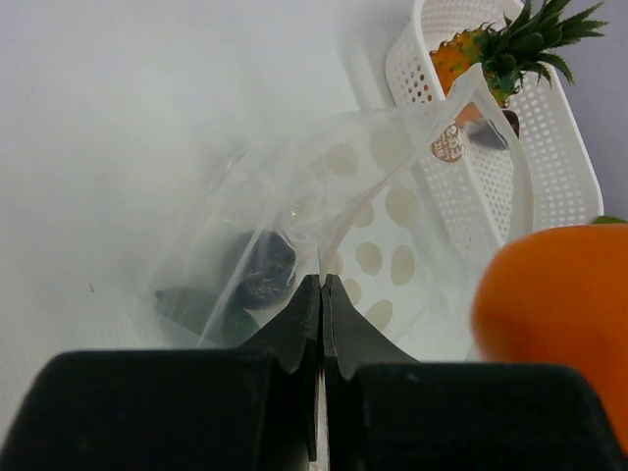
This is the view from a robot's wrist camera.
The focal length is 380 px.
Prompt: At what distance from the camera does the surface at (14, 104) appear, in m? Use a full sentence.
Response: From the viewpoint of this photo, the surface at (14, 104) is 0.286 m away.

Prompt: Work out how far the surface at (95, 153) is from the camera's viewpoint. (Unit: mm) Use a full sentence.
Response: Relative to the camera, the surface at (95, 153) sits at a depth of 307 mm.

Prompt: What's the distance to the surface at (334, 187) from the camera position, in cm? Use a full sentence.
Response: The camera is separated from the surface at (334, 187) by 39.4 cm.

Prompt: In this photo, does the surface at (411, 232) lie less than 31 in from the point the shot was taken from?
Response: yep

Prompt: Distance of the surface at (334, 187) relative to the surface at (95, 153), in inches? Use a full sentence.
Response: The direct distance between the surface at (95, 153) and the surface at (334, 187) works out to 8.5 in.

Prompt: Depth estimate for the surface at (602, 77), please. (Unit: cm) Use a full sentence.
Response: The z-distance from the camera to the surface at (602, 77) is 62.7 cm.

